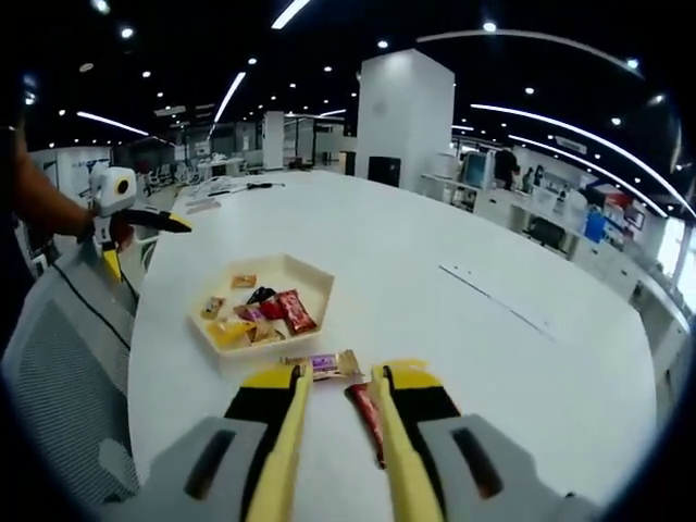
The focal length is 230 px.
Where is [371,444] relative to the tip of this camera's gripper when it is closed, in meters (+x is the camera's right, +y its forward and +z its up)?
(0.013, 0.032, -0.104)

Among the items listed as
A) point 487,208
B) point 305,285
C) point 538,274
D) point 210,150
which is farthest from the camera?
point 210,150

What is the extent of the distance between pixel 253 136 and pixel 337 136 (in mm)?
2501

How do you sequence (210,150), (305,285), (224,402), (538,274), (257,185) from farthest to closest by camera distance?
(210,150) > (257,185) > (538,274) > (305,285) > (224,402)

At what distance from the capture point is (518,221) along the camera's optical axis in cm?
197.0

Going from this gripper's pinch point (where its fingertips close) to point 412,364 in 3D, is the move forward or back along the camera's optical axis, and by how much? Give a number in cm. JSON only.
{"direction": "forward", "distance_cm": 10.1}

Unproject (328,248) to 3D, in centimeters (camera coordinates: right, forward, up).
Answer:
(-3.3, 50.6, 4.1)

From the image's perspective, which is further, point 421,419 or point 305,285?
point 305,285

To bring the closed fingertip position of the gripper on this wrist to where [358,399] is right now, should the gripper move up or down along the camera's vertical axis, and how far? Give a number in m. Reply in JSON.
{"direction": "down", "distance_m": 0.073}

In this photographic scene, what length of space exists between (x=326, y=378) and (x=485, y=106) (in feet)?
18.387

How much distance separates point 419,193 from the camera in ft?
9.635

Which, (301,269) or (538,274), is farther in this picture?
(538,274)

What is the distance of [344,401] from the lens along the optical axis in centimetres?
20.1

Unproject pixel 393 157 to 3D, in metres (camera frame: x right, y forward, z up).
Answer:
(0.650, 2.737, 1.457)

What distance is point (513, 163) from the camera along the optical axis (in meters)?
3.052

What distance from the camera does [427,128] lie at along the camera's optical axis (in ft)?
8.367

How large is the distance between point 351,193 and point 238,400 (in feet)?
3.479

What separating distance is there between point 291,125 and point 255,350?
23.166 ft

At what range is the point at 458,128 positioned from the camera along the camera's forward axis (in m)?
5.205

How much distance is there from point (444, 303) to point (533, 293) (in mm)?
261

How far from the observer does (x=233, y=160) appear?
4.473 metres

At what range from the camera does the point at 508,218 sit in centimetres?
177.8

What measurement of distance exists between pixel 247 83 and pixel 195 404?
18.563ft

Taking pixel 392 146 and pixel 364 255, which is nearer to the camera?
pixel 364 255

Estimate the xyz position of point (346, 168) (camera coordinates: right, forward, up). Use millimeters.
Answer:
(41, 3664, 1697)

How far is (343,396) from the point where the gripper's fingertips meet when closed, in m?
0.110

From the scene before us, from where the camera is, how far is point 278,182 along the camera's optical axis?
1.285 metres
